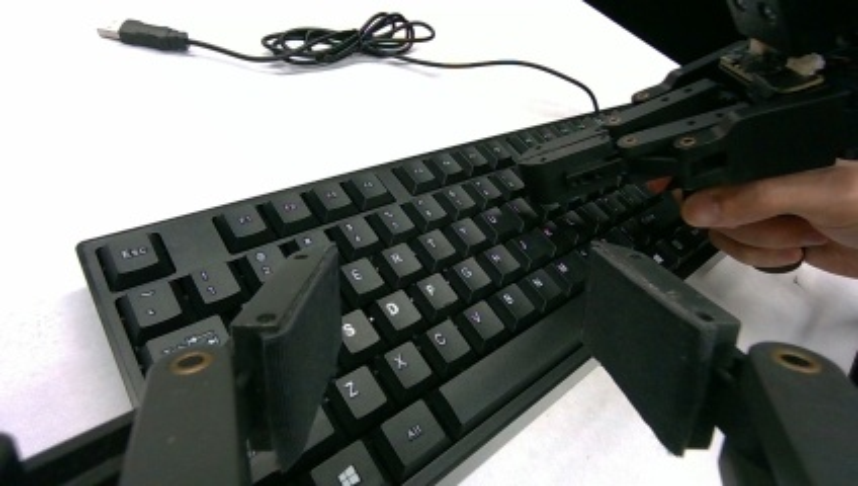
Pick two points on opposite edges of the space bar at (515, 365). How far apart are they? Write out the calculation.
Physical span ≈ 1.6 cm
Edge pixels: (503, 347), (527, 384)
Apparent span = √((527 − 503)² + (384 − 347)²) = 44 px
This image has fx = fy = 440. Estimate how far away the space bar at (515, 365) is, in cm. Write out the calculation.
Depth = focal length × physical span / apparent span = 440 × 1.6 / 44 = 16.0 cm
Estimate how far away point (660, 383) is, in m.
0.077
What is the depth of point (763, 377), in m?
0.060
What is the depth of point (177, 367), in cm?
6.5
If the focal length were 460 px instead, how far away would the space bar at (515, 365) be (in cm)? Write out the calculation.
Depth = focal length × physical span / apparent span = 460 × 1.6 / 44 = 16.7 cm
